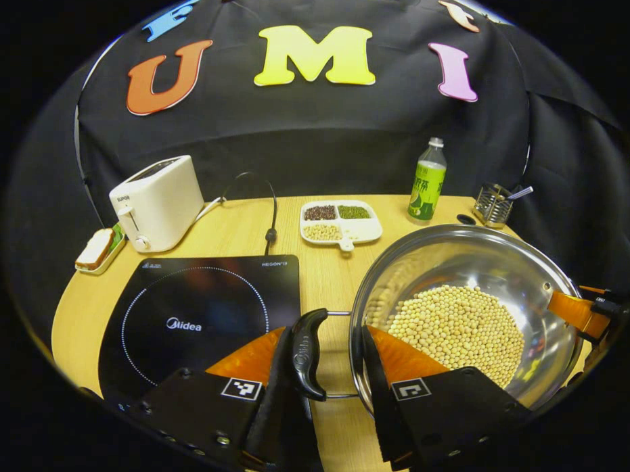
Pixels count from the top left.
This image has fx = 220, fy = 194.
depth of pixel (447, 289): 22.8 cm
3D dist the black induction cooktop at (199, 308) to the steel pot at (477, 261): 34.6 cm
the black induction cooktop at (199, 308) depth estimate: 20.9 cm
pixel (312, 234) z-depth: 38.1 cm
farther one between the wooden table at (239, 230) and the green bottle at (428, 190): the wooden table
